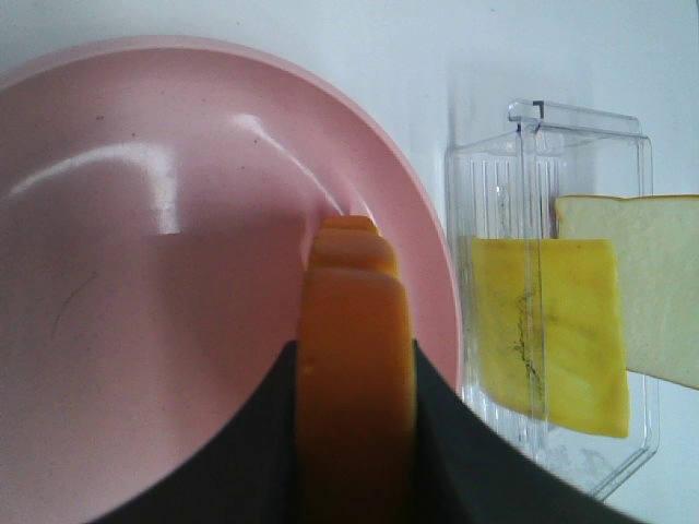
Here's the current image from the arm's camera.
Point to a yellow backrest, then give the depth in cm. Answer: I can't spot any yellow backrest.
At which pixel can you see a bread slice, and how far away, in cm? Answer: (352,361), 8.2 centimetres
